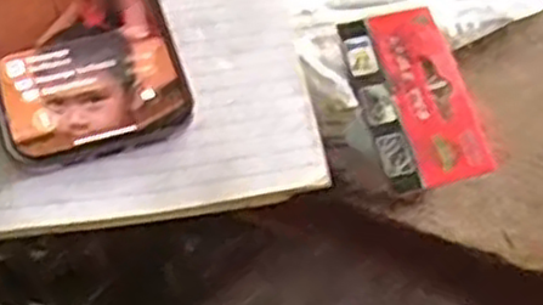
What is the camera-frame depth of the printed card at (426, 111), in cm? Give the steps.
Edges: (381, 14), (447, 184)
Real size across the view ≈ 7.8 cm
Apparent size = √((447 − 381)² + (184 − 14)²) = 182 px
Focal length ≈ 850 px
Distance = focal length × real size ÷ apparent size = 850 × 7.8 ÷ 182 = 36.4 cm
